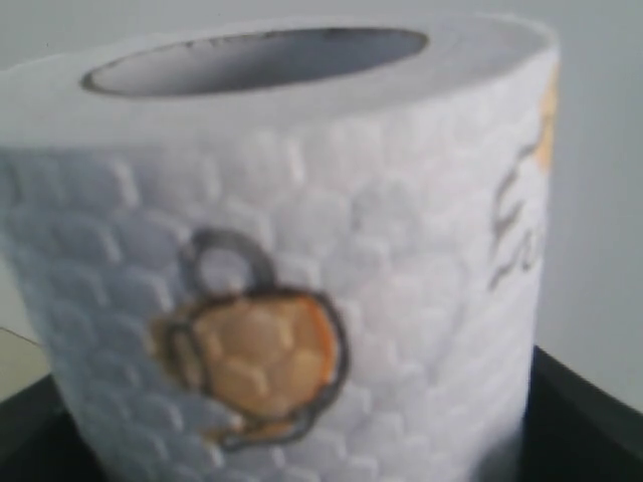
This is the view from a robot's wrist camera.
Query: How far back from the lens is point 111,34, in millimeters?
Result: Roughly 513 millimeters
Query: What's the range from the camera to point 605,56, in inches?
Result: Roughly 13.7 inches
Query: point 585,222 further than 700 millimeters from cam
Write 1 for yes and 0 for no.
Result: 0
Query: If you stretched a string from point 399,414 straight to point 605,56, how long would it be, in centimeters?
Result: Roughly 37.2 centimeters
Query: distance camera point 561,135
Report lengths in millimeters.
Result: Roughly 380 millimeters
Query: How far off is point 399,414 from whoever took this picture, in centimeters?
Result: Roughly 6.1 centimeters
